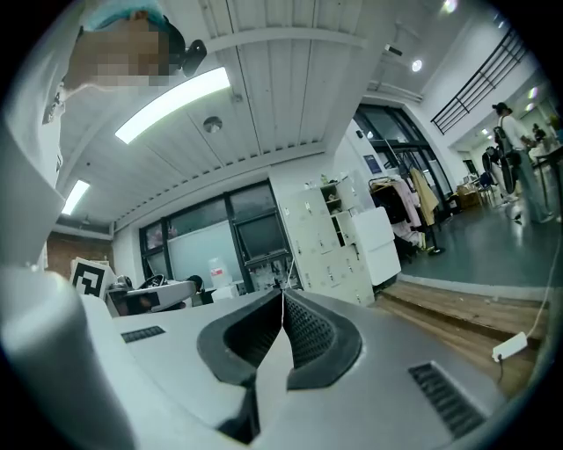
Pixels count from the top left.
What's the as-the-crow-flies distance from point 402,269 to point 243,179? Report lengths in feet.

10.5ft

What's the as-the-crow-flies distance from point 391,221 to point 391,251? Report lengths in feet.

2.6ft

What's the as-the-crow-flies distance from point 168,222 to point 365,210? Report lengths in feet.

12.8ft

Relative to point 402,269, how far back does point 391,221 sit? Report lengths in feet.

1.0ft

Of the two, point 215,272 and point 243,179, which one is farther back?

point 243,179

Tell me the distance from the viewpoint to point 365,210. Report lengths in feet.

5.6ft

At what distance from the camera does point 391,251 appear? Report lengths in feet.

5.0ft

Point 168,222 — depth? Report lengths in feet.

8.3ft

